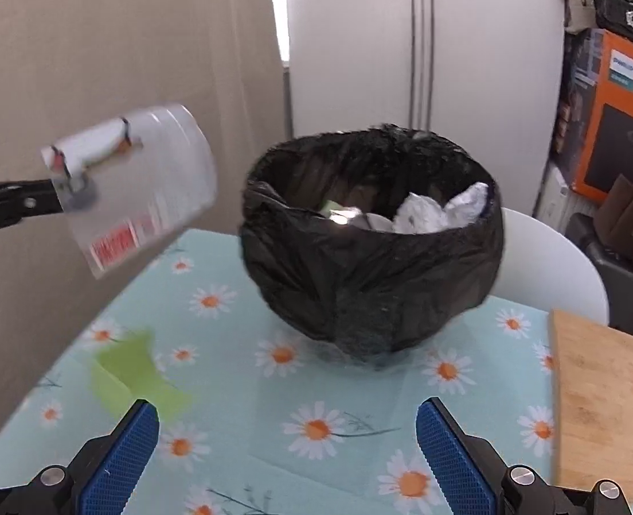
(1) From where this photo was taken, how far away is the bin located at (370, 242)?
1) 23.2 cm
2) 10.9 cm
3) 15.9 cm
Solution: 1)
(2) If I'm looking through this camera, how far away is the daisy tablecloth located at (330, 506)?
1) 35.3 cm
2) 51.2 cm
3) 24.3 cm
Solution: 3)
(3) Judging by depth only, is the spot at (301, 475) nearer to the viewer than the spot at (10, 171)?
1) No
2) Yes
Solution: 2)
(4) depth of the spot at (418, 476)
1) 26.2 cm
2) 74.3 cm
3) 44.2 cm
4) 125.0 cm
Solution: 1)
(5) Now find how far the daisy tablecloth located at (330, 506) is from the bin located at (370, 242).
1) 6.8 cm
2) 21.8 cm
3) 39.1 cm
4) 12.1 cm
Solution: 2)
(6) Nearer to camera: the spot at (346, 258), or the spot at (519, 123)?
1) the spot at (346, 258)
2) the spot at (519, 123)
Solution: 1)
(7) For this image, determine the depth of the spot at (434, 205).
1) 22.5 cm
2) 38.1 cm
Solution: 2)
